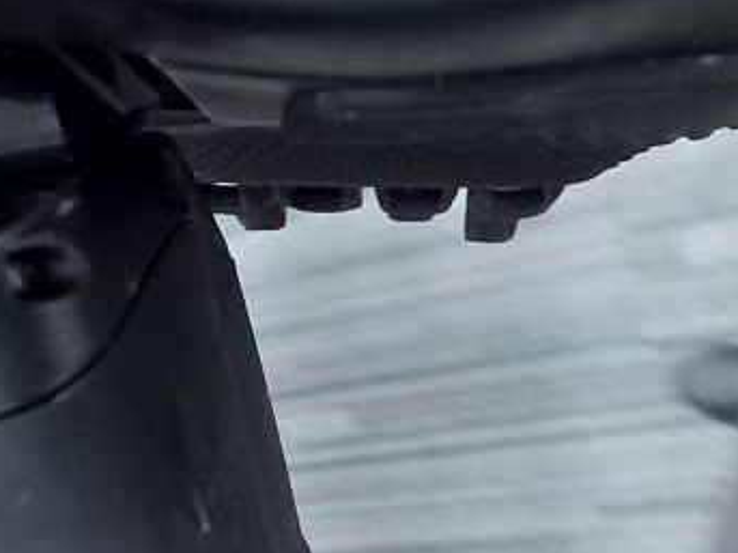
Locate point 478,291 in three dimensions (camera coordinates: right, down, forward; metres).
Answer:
(0.111, 0.018, 0.665)

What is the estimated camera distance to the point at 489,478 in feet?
2.010

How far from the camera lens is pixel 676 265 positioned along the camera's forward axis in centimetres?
60.5

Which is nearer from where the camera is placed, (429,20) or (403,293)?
(429,20)

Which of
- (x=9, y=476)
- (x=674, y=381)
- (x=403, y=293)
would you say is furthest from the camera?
(x=403, y=293)

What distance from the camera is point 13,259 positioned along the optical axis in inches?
1.76

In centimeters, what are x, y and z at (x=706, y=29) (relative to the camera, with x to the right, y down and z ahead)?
(2.5, -1.8, 5.2)

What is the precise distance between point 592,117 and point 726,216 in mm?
615

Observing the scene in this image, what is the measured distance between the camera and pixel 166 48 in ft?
0.162

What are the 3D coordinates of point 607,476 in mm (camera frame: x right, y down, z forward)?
(212, 179, 577)

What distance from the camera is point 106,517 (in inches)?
1.91

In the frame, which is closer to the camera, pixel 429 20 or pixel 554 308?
pixel 429 20

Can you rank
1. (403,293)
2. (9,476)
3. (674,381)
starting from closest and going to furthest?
(9,476), (674,381), (403,293)

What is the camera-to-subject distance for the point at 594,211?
0.643m

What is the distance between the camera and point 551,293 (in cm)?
63.7

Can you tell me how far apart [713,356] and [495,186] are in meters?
0.567

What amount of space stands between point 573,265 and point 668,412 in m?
0.156

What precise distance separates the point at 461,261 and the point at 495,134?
61.9 cm

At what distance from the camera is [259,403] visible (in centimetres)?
6.7

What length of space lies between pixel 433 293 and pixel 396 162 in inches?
23.93

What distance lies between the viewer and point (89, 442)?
4.8 centimetres
